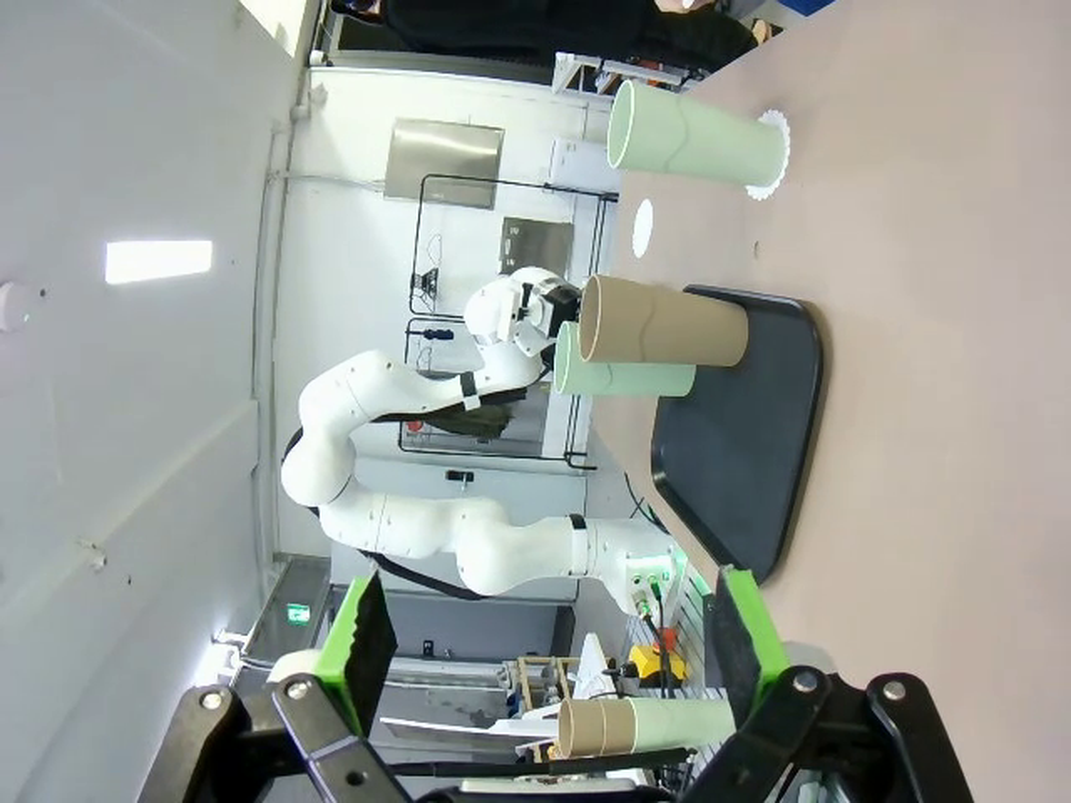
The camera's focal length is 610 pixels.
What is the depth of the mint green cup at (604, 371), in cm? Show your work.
Actual span ≈ 15.1 cm
Endpoints: (556, 354), (674, 396)
Apparent span = √((674 - 556)² + (396 - 354)²) = 125 px
Depth = focal length · actual span / apparent span = 610 · 15.1 / 125 = 73.7 cm
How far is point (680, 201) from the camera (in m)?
0.79
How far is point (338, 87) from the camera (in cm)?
374.9
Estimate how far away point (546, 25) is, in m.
1.94
